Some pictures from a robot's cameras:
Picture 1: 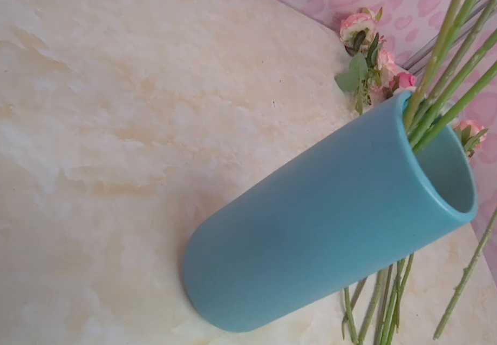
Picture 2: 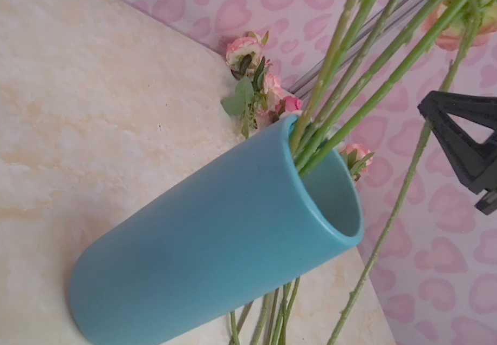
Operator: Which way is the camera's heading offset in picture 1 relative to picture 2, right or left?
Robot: left
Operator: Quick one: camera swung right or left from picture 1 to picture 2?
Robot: right
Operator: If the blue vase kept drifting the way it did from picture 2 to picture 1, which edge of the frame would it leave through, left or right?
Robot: right
